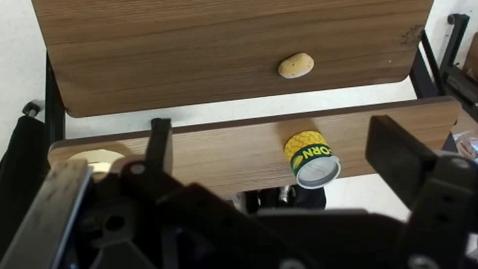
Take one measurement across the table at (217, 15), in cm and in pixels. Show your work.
True size ≈ 63.4 cm
Opposite edges: (37, 15), (427, 15)
Size in the image = 427 − 37 = 390 px
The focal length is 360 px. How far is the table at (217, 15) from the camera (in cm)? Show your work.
Distance = focal length × true size ÷ size in the image = 360 × 63.4 ÷ 390 = 58.5 cm
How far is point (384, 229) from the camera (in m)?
0.09
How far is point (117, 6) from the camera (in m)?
0.53
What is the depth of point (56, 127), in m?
0.58
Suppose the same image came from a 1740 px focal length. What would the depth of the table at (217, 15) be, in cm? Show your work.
Distance = focal length × true size ÷ size in the image = 1740 × 63.4 ÷ 390 = 282.9 cm
